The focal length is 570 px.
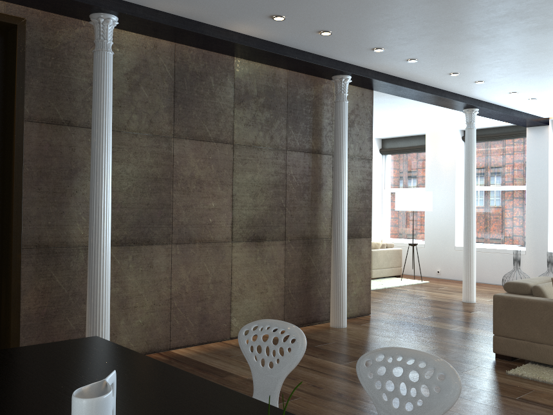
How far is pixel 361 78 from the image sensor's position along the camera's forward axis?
6.72 metres

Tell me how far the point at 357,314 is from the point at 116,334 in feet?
10.8

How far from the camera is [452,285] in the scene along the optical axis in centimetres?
1051

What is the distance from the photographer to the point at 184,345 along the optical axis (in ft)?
18.0

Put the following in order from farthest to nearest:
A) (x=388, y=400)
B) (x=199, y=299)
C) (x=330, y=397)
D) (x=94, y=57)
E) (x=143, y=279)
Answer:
1. (x=199, y=299)
2. (x=143, y=279)
3. (x=94, y=57)
4. (x=330, y=397)
5. (x=388, y=400)

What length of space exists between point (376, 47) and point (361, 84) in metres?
1.26

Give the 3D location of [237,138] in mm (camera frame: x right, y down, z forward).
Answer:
(-400, -711, 5901)

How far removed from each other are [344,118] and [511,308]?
273 centimetres

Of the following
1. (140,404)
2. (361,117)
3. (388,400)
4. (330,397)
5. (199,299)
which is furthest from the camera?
(361,117)

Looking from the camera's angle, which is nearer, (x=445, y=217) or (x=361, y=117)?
(x=361, y=117)

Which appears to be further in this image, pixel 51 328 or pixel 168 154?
pixel 168 154

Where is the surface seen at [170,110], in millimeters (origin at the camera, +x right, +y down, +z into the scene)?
(-995, -913, 5355)

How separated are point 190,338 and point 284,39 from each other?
9.98ft

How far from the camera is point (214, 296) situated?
18.7 feet

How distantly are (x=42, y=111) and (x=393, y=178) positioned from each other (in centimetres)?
953

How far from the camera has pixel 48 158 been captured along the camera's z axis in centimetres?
459

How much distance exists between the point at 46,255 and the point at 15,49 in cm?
164

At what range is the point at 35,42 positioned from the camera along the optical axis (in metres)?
4.51

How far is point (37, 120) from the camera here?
4518mm

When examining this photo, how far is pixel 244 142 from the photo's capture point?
5.96 metres

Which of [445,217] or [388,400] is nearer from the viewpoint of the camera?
[388,400]

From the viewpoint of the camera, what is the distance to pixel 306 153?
659 cm

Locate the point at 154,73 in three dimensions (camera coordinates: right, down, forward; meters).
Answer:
(-1.13, -1.24, 5.23)
